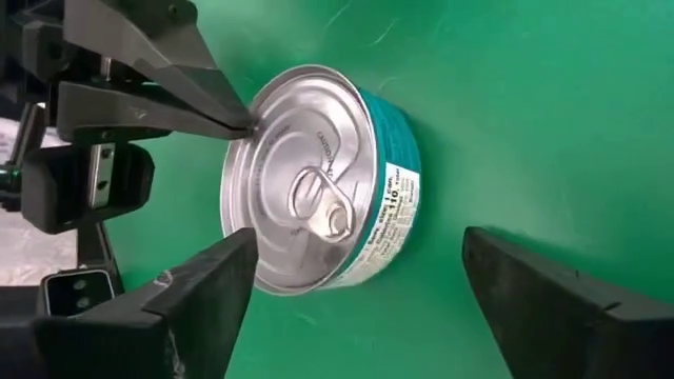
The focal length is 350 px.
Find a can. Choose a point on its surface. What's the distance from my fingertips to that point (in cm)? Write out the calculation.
Where the fingertips would meet: pixel (369, 247), depth: about 10.9 cm
Can: pixel (321, 185), depth: about 12.0 cm
Forward = object depth - fingertip depth = 12.0 - 10.9 = 1.1 cm
Right of the fingertips: about -1.6 cm
Down from the fingertips: about -1.9 cm
Total distance = sqrt(forward^2 + right^2 + down^2) = sqrt(1.1^2 + (-1.6)^2 + (-1.9)^2) = 2.7 cm
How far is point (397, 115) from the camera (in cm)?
13.0
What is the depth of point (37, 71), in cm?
14.6
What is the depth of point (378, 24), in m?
0.152
